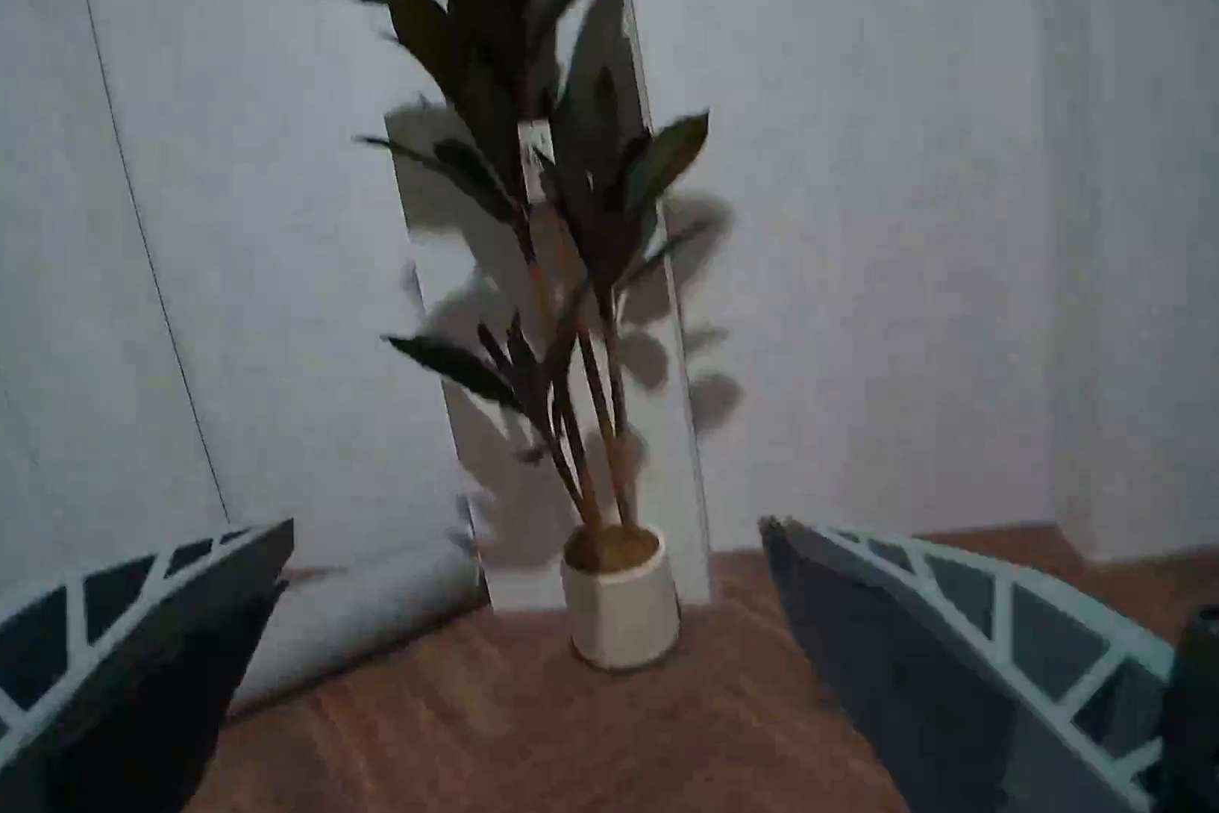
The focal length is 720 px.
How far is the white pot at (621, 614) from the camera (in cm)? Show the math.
True size ≈ 21.3 cm
Edges: (568, 614), (675, 591)
Size in pixels = sqrt((675 - 568)^2 + (614 - 591)^2) = 109 px
Depth = focal length * true size / size in pixels = 720 * 21.3 / 109 = 140.7 cm
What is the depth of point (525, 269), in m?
1.422
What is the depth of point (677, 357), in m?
1.426
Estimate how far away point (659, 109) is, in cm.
148.2
